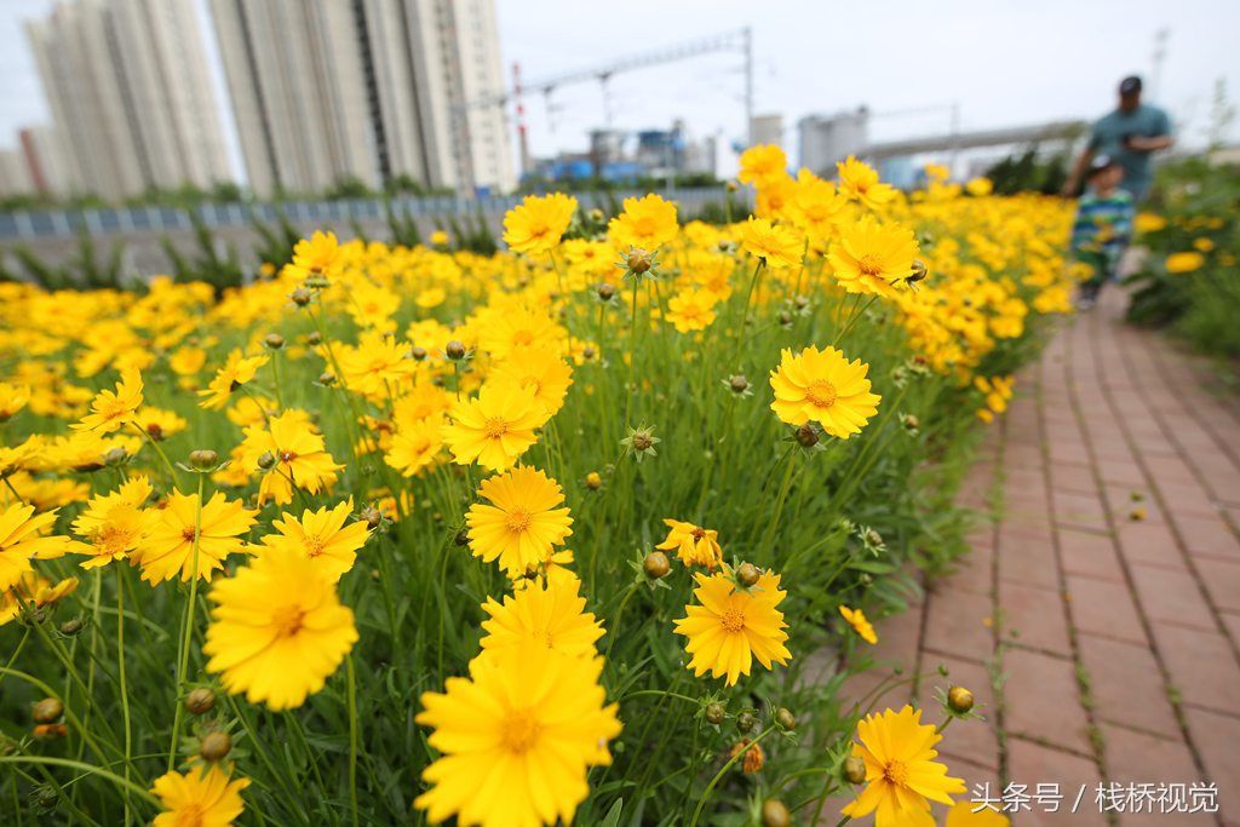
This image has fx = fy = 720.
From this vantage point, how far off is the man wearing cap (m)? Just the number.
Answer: 4.87
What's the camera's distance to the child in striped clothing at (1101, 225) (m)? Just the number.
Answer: 4.69
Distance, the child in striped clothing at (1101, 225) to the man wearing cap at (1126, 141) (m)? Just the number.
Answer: 0.71
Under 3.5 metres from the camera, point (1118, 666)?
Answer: Yep.
